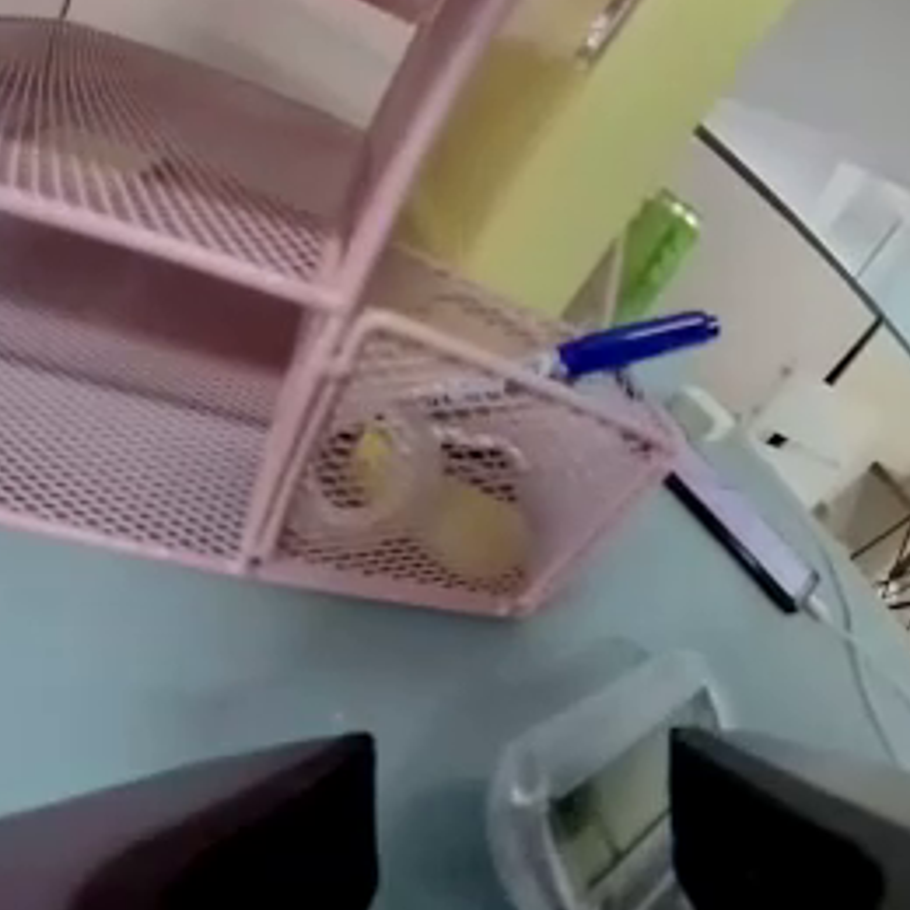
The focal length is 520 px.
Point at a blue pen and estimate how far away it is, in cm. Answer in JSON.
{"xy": [624, 341], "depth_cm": 15.0}
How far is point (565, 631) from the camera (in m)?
0.186
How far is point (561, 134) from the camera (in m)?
0.131
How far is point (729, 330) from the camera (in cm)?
81.1
